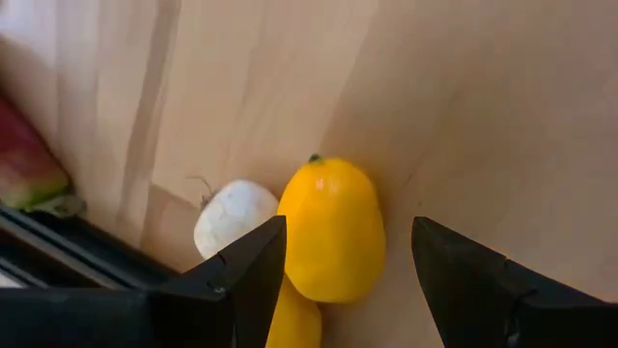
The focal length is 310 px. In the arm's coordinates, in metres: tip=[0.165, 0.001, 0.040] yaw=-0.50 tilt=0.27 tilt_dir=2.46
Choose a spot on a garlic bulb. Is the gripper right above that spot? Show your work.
Garlic bulb: pixel (235, 217)
Spot straight below the gripper: (352, 202)
Error right in the image ≈ -0.060 m
Error up in the image ≈ -0.016 m
Image right, in the arm's axes = (cos(yaw), sin(yaw)) = (cos(-0.50), sin(-0.50)) = (0.878, -0.479)
Image up, in the arm's axes = (-sin(yaw), cos(yaw)) = (0.479, 0.878)
Move = error right * image right + error up * image up = -0.060 * (0.878, -0.479) + (-0.016) * (0.479, 0.878) = (-0.060, 0.015) m
Target = tip + move = (0.165, 0.001) + (-0.060, 0.015) = (0.105, 0.016) m
Distance to move = sqrt((-0.060)^2 + 0.015^2) = 0.062 m
Lined up (within 0.02 m)? 0.062 >= 0.02, so no
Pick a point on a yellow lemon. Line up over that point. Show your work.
Yellow lemon: pixel (331, 230)
Spot straight below the gripper: (352, 202)
Error right in the image ≈ -0.008 m
Error up in the image ≈ -0.011 m
Image right, in the arm's axes = (cos(yaw), sin(yaw)) = (cos(-0.50), sin(-0.50)) = (0.878, -0.479)
Image up, in the arm's axes = (-sin(yaw), cos(yaw)) = (0.479, 0.878)
Move = error right * image right + error up * image up = -0.008 * (0.878, -0.479) + (-0.011) * (0.479, 0.878) = (-0.012, -0.006) m
Target = tip + move = (0.165, 0.001) + (-0.012, -0.006) = (0.153, -0.005) m
Distance to move = sqrt((-0.012)^2 + (-0.006)^2) = 0.013 m
Lined up before moving (within 0.02 m)? 0.013 < 0.02, so yes
